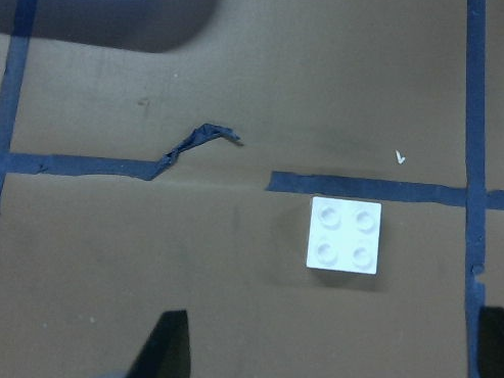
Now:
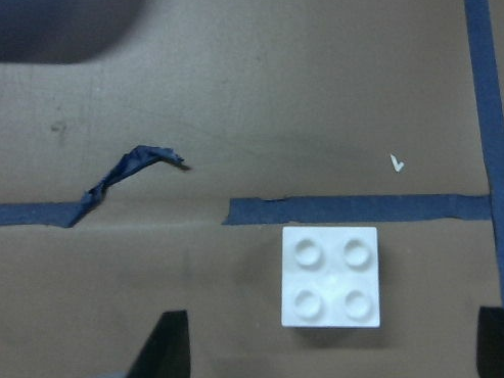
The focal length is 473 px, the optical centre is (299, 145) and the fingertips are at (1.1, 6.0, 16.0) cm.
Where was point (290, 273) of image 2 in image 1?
[316, 230]
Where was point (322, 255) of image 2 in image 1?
[340, 220]
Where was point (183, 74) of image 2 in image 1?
[243, 70]
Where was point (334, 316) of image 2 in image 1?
[344, 263]
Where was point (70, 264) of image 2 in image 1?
[148, 208]
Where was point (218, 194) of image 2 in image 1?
[263, 167]
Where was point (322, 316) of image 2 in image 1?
[336, 262]
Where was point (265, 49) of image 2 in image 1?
[308, 57]
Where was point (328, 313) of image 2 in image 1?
[340, 261]
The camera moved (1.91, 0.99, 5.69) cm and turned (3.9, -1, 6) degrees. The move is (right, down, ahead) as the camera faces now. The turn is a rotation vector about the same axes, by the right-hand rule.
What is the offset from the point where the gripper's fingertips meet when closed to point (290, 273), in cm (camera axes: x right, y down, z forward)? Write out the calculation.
Match in image 1: (316, 230)
Lens distortion: small
Without the rotation = (316, 230) rotated by (-3.9, 1, -6) degrees = (335, 261)
Shift in x = 335 - 290 = 45 px
Pixels from centre = 335 - 299 = 36 px
Depth = (focal length * move right - pixels from centre * move ahead) / shift = (473 * 1.91 - 36 * 5.69) / 45 = (903.43 - 204.84) / 45 = 698.59 / 45 = 15.5 cm
Right of the camera = (x - centre x) * depth / focal length = (290 - 299) * 15.5 / 473 = -0.3 cm
Down from the camera = (y - centre y) * depth / focal length = (273 - 145) * 15.5 / 473 = 4.2 cm
Offset = (right, down, depth) - fingertips = (-0.3, 4.2, 15.5) - (1.1, 6.0, 16.0) = (-1.4, -1.8, -0.5) cm
If I closed now, would that point be between the fingertips? no
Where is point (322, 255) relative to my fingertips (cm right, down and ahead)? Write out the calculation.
Match in image 1: (340, 220)
Lens distortion: small
Without the rotation = (340, 220) rotated by (-3.9, 1, -6) degrees = (358, 248)
Shift in x = 358 - 322 = 36 px
Pixels from centre = 358 - 299 = 59 px
Depth = (focal length * move right - pixels from centre * move ahead) / shift = (473 * 1.91 - 59 * 5.69) / 36 = (903.43 - 335.71) / 36 = 567.72 / 36 = 15.8 cm
Right of the camera = (x - centre x) * depth / focal length = (322 - 299) * 15.8 / 473 = 0.8 cm
Down from the camera = (y - centre y) * depth / focal length = (255 - 145) * 15.8 / 473 = 3.7 cm
Offset = (right, down, depth) - fingertips = (0.8, 3.7, 15.8) - (1.1, 6.0, 16.0) = (-0.3, -2.3, -0.2) cm
If I closed now, would that point be between the fingertips? no
